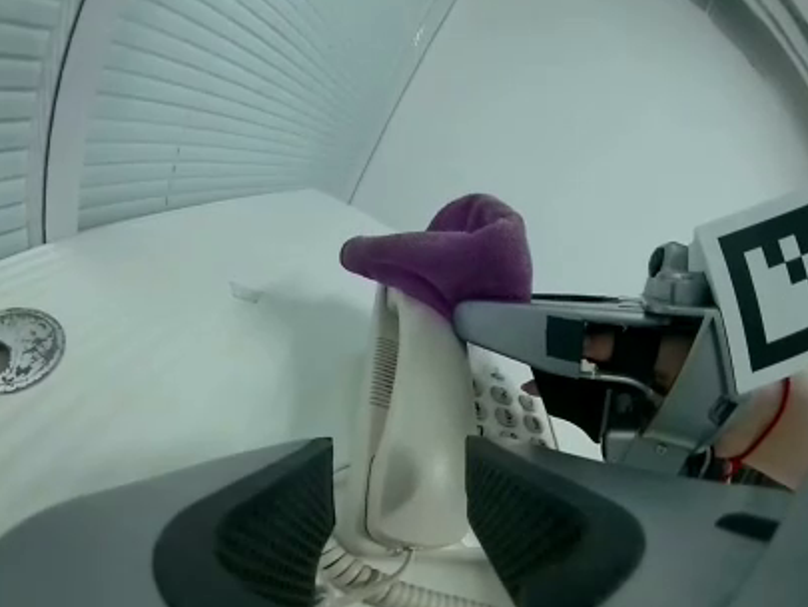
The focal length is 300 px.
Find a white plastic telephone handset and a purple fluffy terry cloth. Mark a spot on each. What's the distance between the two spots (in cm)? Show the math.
White plastic telephone handset: pixel (405, 486), depth: about 11.8 cm
Purple fluffy terry cloth: pixel (471, 256), depth: about 16.1 cm
Difference in the image plane: about 11.0 cm
Depth difference = 16.1 - 11.8 = 4.3 cm
Distance = sqrt(difference in the image plane^2 + depth difference^2) = sqrt(11.0^2 + 4.3^2) = 11.8 cm
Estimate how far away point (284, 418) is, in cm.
17.5
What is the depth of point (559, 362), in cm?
12.9
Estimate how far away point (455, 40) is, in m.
0.97
